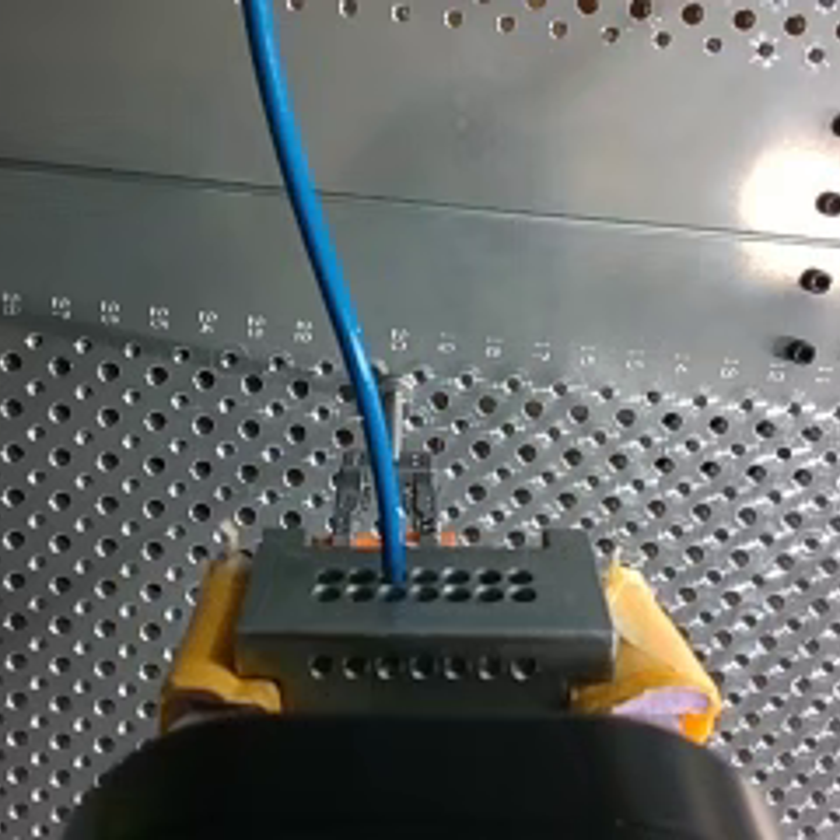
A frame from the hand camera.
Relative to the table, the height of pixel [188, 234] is 0.0 centimetres.
